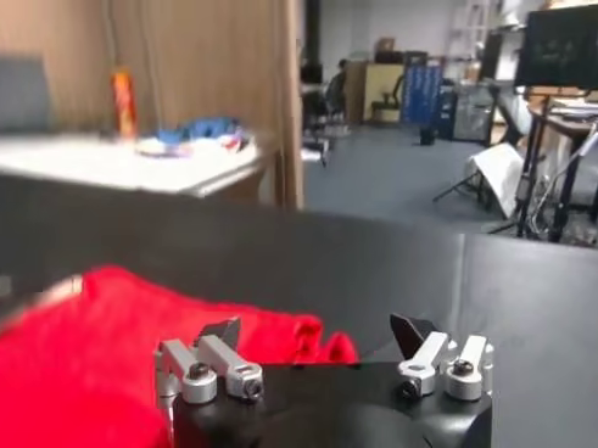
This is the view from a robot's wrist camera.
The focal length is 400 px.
How far away does the rolled hem at pixel (302, 331) sit from the point where this was shot in metres? 0.307m
I wonder if the red fabric at pixel (66, 354) is further away from the camera than the point at (174, 23). No
In this picture, how far from the camera is the point at (147, 409) in metres? 0.241m
What's the depth to the point at (323, 54) in metres? 6.770m
Distance of the point at (119, 406) from the lens in metres? 0.243m
How much farther than the point at (65, 419) is the point at (204, 259) from the camera in metres? 0.237m
Work out how far the point at (1, 88) is from the camera's viewpoint. Use metres. 1.305m
Could you work out the distance between the red fabric at pixel (66, 354) and the rolled hem at pixel (302, 331) in metres? 0.171m
